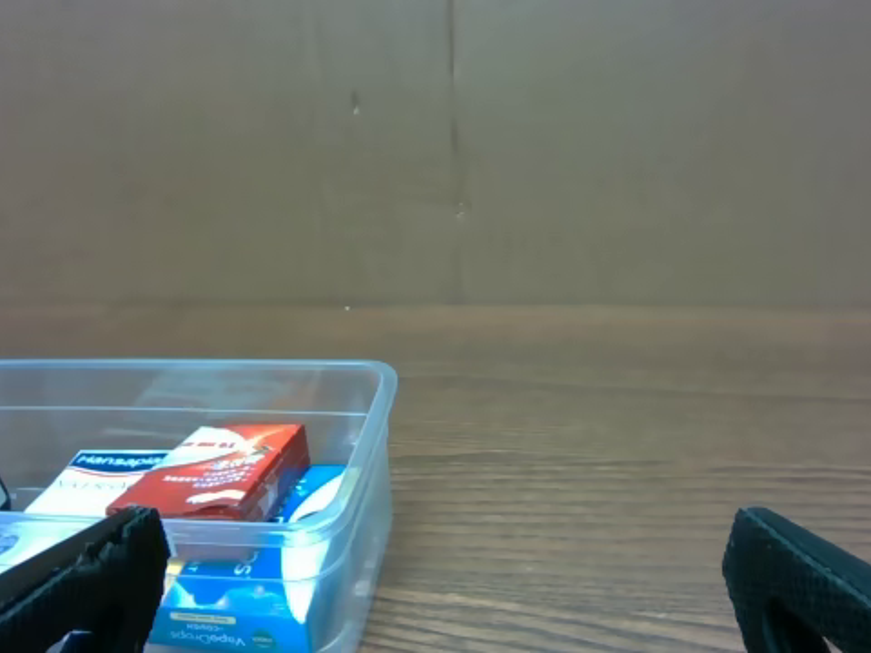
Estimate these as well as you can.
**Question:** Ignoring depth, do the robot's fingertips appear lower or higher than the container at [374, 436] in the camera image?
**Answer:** lower

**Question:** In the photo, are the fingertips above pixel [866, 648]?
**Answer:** yes

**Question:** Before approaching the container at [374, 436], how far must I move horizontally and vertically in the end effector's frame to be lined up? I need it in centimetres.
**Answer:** left 3.0, down 8.7

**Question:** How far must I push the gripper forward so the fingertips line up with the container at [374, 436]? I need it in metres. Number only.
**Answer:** 0.151

